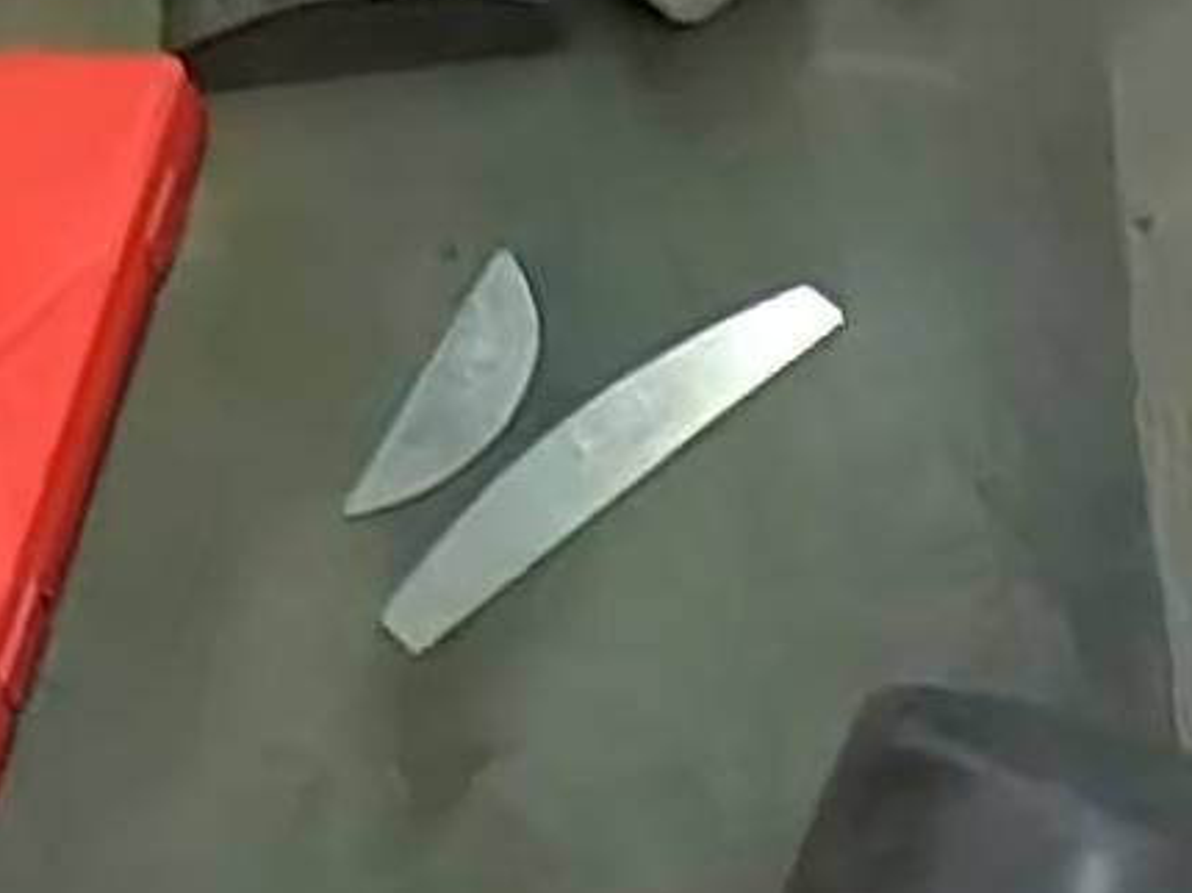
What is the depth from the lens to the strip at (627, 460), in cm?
59.3
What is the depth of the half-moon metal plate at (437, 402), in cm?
60.8
